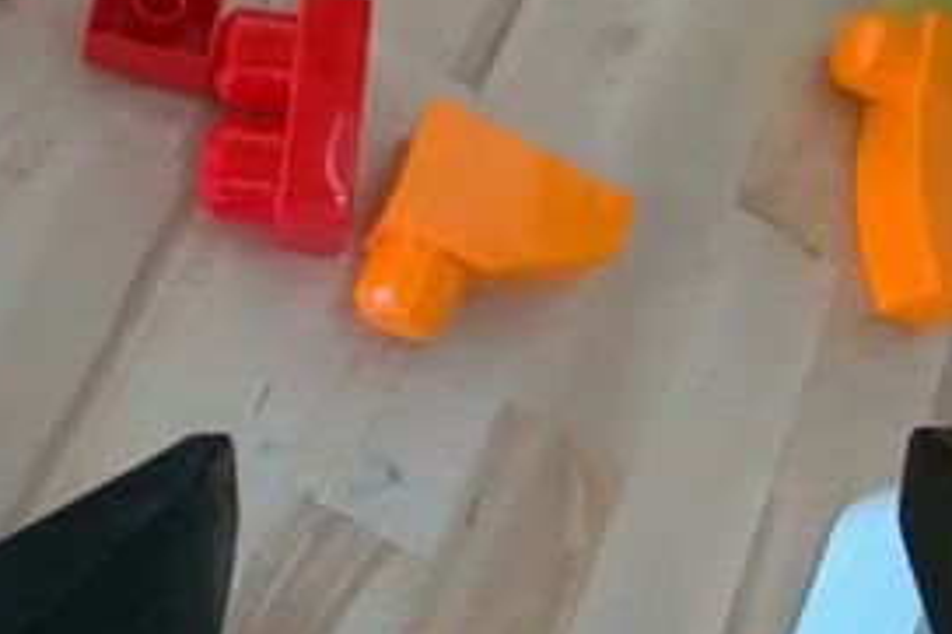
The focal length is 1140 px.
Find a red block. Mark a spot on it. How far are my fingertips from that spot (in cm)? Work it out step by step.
Where the fingertips would meet: pixel (580, 475), depth: about 11.0 cm
Red block: pixel (292, 57), depth: about 29.7 cm
Forward = object depth - fingertip depth = 29.7 - 11.0 = 18.7 cm
Right of the fingertips: about -5.8 cm
Down from the fingertips: about -7.6 cm
Distance = sqrt(forward^2 + right^2 + down^2) = sqrt(18.7^2 + (-5.8)^2 + (-7.6)^2) = 21.0 cm
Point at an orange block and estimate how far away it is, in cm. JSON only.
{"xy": [936, 75], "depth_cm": 35.9}
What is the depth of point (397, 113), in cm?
32.8
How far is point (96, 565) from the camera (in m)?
0.076
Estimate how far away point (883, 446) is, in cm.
35.6
